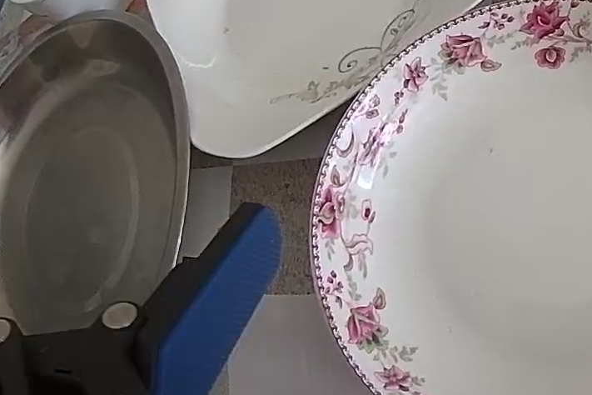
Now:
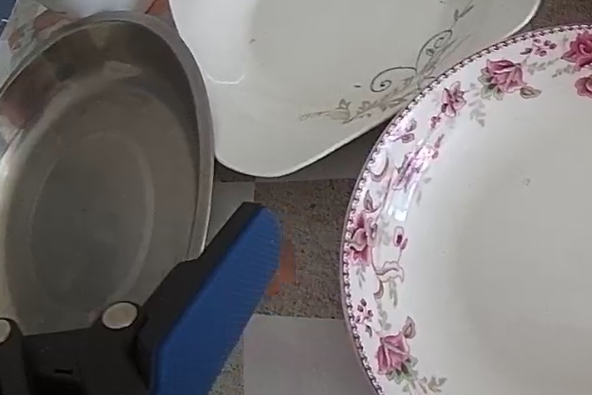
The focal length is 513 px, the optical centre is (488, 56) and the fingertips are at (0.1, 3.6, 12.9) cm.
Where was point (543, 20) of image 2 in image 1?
out of view
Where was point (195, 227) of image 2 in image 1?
[174, 210]
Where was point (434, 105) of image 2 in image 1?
[396, 81]
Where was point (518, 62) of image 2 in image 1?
[477, 36]
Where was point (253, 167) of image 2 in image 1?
[227, 149]
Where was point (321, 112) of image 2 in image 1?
[291, 94]
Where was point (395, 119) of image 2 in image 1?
[358, 96]
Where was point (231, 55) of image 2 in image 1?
[204, 41]
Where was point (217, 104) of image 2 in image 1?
[192, 91]
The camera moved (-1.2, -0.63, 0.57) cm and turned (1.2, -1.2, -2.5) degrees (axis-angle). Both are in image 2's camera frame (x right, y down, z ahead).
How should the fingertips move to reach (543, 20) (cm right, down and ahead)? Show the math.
Match in image 1: out of view, so can't triangulate
Depth by eye ≈ 24.6 cm
Right of the camera = (x - centre x) * depth / focal length = (543 - 488) * 24.6 / 513 = 2.6 cm
Down from the camera = (y - centre y) * depth / focal length = (20 - 56) * 24.6 / 513 = -1.7 cm
Offset = (right, down, depth) - fingertips = (2.6, -1.7, 24.6) - (0.1, 3.6, 12.9) = (2.5, -5.3, 11.7) cm
Between the fingers? no
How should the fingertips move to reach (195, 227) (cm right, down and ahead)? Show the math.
Match in image 1: (174, 210)
Lens distortion: too large to triangulate
Depth by eye ≈ 16.7 cm
Right of the camera ≈ -11.4 cm
Down from the camera ≈ 6.6 cm
Offset = (right, down, depth) - fingertips = (-11.4, 6.6, 16.7) - (0.1, 3.6, 12.9) = (-11.5, 3.0, 3.8) cm
Between the fingers? no
